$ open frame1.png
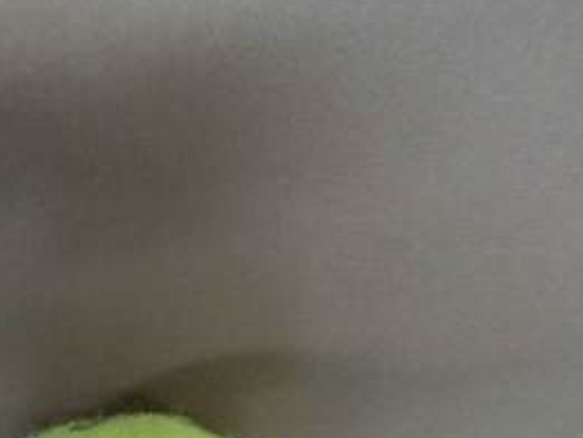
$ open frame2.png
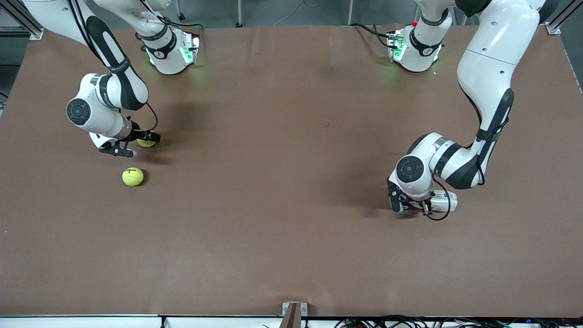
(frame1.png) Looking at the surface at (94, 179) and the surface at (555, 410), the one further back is the surface at (555, 410).
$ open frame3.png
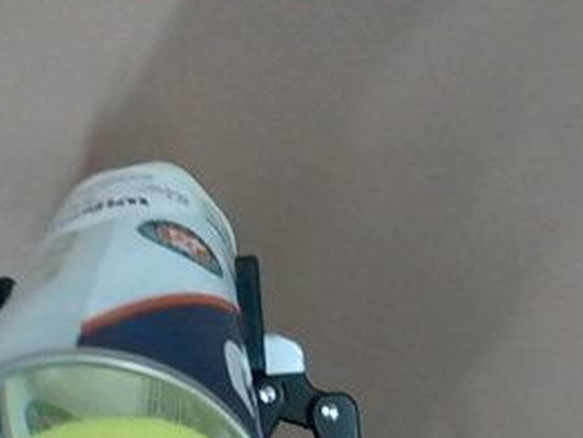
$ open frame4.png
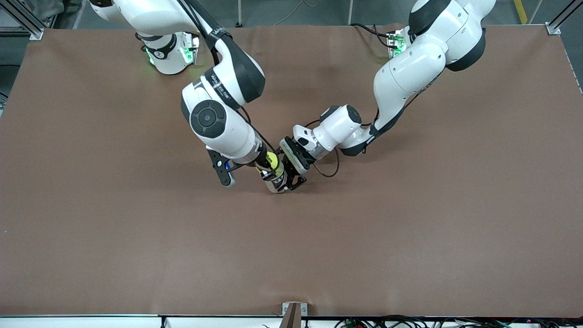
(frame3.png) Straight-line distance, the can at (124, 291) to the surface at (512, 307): 0.249 m.
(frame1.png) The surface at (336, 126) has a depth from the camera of 0.146 m.
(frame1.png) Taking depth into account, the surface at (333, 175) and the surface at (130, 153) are 0.034 m apart.
